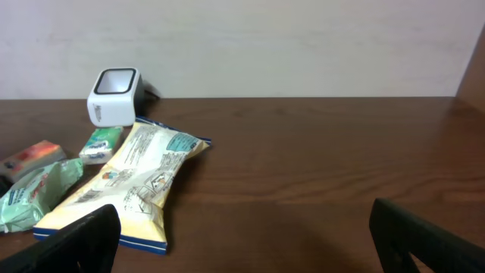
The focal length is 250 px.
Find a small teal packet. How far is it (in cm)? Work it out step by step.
Location: (101, 144)
Endpoints: (89, 164), (113, 127)
Size in pixels = √((113 - 89)² + (164 - 127)²) = 44 px
Actual size ≈ 7.2 cm
Depth = focal length × actual size / size in pixels = 250 × 7.2 / 44 = 40.9 cm
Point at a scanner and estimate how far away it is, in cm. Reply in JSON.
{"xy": [114, 95], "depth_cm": 46.4}
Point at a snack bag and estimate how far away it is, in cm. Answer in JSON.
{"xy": [129, 182], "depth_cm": 29.3}
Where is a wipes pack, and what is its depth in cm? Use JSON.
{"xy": [38, 192], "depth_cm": 28.1}
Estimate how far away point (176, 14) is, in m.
0.51
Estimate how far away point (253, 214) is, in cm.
30.2
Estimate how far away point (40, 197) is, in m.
0.28
